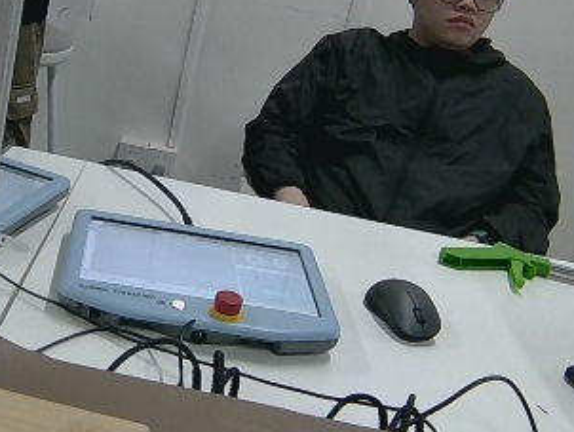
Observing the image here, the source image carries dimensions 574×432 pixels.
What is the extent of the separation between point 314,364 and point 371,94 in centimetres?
90.8

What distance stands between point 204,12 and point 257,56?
0.665 feet

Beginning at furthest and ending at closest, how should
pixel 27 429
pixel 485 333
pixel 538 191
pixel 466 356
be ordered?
pixel 538 191 → pixel 485 333 → pixel 466 356 → pixel 27 429

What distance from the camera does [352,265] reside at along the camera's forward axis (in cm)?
119.5

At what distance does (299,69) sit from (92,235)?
91.5 cm

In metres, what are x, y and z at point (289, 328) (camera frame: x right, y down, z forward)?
(0.001, 0.115, 0.931)

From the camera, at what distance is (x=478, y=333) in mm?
1106

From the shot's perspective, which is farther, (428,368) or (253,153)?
(253,153)

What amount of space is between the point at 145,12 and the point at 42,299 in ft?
5.598

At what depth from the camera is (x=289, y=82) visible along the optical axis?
5.970 ft

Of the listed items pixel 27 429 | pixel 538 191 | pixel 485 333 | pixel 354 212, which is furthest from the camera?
pixel 538 191

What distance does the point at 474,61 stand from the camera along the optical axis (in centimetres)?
179.9

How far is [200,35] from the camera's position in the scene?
2496mm

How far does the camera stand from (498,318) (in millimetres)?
1160

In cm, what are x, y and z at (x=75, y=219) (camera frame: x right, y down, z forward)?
(-25.4, 0.6, 104.2)

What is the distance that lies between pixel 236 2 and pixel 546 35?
2.876ft

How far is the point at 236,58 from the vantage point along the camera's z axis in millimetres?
2541

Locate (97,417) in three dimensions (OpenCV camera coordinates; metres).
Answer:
(-0.121, 0.128, 0.565)

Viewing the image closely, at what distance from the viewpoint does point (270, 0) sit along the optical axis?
97.61 inches

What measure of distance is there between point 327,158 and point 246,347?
83.6cm

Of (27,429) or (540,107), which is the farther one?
(540,107)

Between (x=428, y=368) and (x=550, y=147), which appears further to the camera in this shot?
(x=550, y=147)

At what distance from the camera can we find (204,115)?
8.550ft
